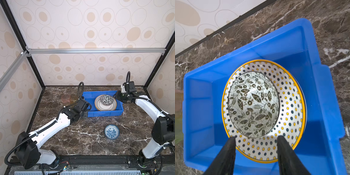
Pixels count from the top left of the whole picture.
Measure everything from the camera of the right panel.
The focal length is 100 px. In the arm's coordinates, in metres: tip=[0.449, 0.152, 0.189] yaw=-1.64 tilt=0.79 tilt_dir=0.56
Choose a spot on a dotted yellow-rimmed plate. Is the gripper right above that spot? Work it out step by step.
Dotted yellow-rimmed plate: at (287, 103)
Spot straight below the gripper: (289, 118)
Error right in the picture ≈ -0.003 m
Error up in the picture ≈ 0.027 m
Picture right, in the arm's axes = (cos(yaw), sin(yaw)) = (cos(-1.64), sin(-1.64)) = (-0.069, -0.998)
Picture up, in the arm's axes = (-sin(yaw), cos(yaw)) = (0.998, -0.069)
Move = error right · picture right + error up · picture up = -0.003 · (-0.069, -0.998) + 0.027 · (0.998, -0.069) = (0.027, 0.001) m
Goal = tip + move = (0.449, 0.152) + (0.027, 0.001) = (0.476, 0.153) m
Distance to move = √(0.027² + 0.001²) = 0.027 m
Lined up (within 0.02 m)? 0.027 ≥ 0.02, so no
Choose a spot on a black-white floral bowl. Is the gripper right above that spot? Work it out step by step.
Black-white floral bowl: at (253, 103)
Spot straight below the gripper: (289, 118)
Error right in the picture ≈ -0.078 m
Error up in the picture ≈ 0.027 m
Picture right, in the arm's axes = (cos(yaw), sin(yaw)) = (cos(-1.64), sin(-1.64)) = (-0.069, -0.998)
Picture up, in the arm's axes = (-sin(yaw), cos(yaw)) = (0.998, -0.069)
Move = error right · picture right + error up · picture up = -0.078 · (-0.069, -0.998) + 0.027 · (0.998, -0.069) = (0.032, 0.076) m
Goal = tip + move = (0.449, 0.152) + (0.032, 0.076) = (0.481, 0.228) m
Distance to move = √(0.032² + 0.076²) = 0.082 m
Lined up (within 0.02 m)? 0.082 ≥ 0.02, so no
